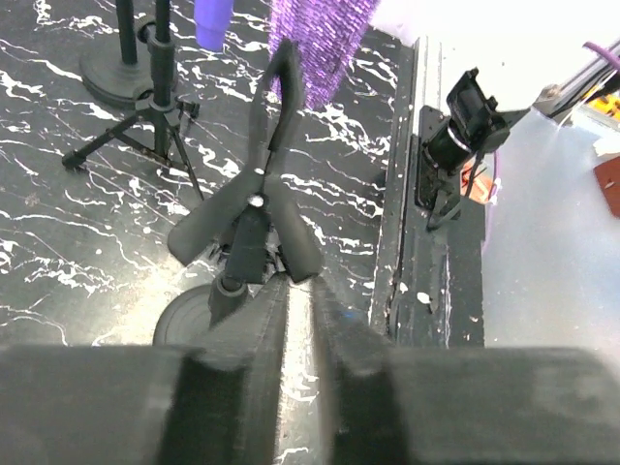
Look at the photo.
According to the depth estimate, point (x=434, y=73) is 66.9 cm from the camera.
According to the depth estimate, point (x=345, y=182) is 49.7 cm from the camera.
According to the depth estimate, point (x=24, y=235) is 34.6 cm from the camera.
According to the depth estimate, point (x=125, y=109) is 43.6 cm from the camera.
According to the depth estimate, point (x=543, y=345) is 49.1 cm from the camera.
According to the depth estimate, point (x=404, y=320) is 44.4 cm from the camera.
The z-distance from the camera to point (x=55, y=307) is 33.0 cm.
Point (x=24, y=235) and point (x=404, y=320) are 40.1 cm apart.
